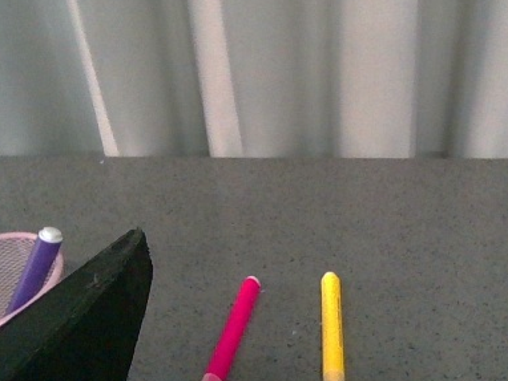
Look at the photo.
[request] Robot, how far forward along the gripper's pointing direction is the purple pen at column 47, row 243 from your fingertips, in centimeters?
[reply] 17.4 centimeters forward.
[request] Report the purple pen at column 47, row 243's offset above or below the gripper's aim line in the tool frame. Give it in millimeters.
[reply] It's 158 millimeters down in the gripper's frame.
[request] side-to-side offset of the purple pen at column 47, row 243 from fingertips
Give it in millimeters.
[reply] About 177 millimeters to the left, I think.
